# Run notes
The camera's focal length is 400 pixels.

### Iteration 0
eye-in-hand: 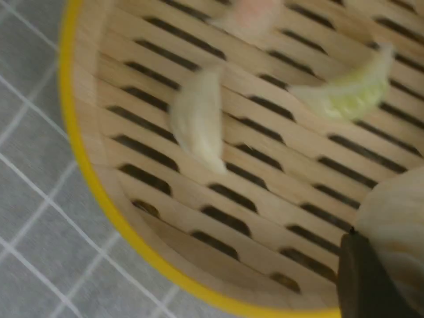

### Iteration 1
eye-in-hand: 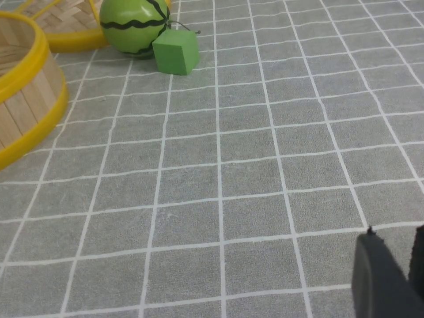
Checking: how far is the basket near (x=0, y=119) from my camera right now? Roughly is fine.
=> 340 mm.
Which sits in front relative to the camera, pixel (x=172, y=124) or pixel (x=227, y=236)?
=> Pixel (x=227, y=236).
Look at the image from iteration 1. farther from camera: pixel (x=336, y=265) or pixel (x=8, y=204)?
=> Pixel (x=8, y=204).
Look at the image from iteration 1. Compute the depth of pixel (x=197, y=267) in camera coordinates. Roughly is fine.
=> 254 mm.
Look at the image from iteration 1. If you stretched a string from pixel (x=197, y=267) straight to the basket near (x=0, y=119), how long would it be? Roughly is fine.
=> 210 mm.
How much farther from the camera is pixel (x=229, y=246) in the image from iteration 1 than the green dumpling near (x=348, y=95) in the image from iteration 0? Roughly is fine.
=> 52 mm.
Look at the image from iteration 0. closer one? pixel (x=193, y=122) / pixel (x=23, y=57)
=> Pixel (x=193, y=122).
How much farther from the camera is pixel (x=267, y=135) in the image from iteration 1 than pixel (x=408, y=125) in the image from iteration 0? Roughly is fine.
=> 117 mm.
